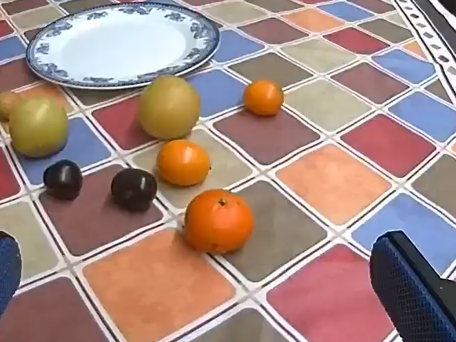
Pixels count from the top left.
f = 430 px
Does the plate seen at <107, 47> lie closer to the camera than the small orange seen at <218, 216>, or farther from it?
farther
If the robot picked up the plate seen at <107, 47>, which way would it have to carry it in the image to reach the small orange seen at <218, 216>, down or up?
down
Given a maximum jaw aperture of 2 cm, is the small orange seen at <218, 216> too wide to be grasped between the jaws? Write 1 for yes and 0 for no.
1
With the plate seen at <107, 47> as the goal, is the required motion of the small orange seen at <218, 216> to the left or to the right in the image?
left
